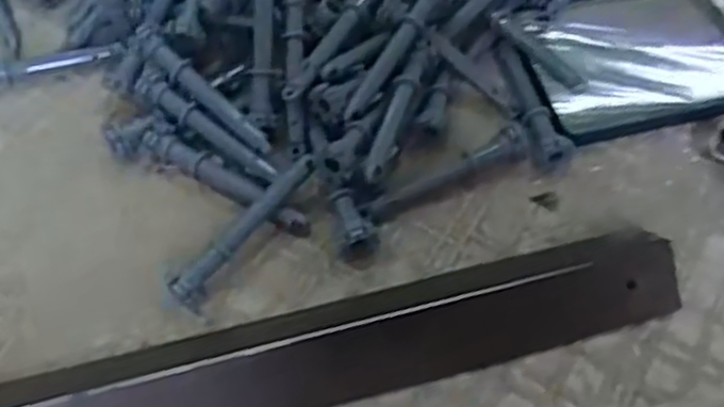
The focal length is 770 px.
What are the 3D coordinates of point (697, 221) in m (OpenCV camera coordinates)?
(0.174, 0.009, 0.401)

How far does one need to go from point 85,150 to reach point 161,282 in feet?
0.32

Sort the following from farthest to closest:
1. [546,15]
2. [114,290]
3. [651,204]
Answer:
[546,15] → [651,204] → [114,290]

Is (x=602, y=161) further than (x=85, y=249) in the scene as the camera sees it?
Yes

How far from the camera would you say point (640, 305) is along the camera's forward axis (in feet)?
1.25

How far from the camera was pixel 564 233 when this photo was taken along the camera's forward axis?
394 mm

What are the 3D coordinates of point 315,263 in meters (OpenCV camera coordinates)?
(-0.023, 0.030, 0.383)

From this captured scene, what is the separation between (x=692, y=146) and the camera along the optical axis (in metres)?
0.42

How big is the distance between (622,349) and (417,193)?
0.12 m

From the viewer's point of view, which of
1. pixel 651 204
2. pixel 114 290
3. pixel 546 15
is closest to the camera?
pixel 114 290

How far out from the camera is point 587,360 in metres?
0.36

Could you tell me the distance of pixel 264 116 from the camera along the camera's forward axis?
0.41m

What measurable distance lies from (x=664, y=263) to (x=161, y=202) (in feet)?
0.83

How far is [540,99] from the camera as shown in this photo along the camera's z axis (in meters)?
0.43

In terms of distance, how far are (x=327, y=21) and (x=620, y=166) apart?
0.585 feet

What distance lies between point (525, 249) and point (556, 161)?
5.3 centimetres

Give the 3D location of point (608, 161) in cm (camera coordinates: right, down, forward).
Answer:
(13.4, -2.3, 42.1)

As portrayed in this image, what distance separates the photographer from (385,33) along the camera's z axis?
423mm

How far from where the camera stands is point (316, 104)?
41.0 cm

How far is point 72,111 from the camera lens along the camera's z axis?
1.420 feet

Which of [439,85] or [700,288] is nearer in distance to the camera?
[700,288]

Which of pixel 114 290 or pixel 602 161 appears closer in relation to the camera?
pixel 114 290

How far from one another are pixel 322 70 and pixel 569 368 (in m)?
0.20
